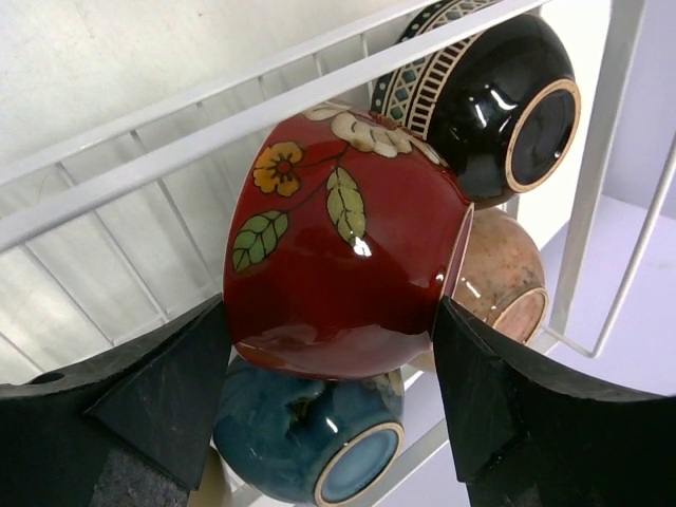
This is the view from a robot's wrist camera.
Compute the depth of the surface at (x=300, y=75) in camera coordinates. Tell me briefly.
That's 22.2 cm.
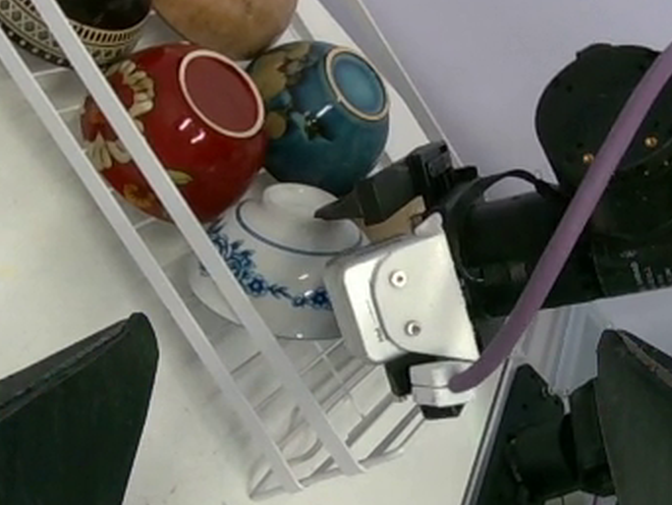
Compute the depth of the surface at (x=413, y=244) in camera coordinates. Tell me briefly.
That's 29.1 cm.
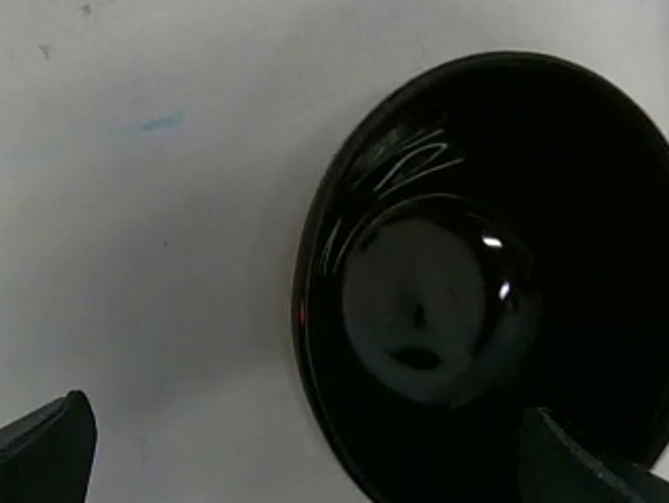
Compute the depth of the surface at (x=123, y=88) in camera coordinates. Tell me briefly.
That's 20.7 cm.
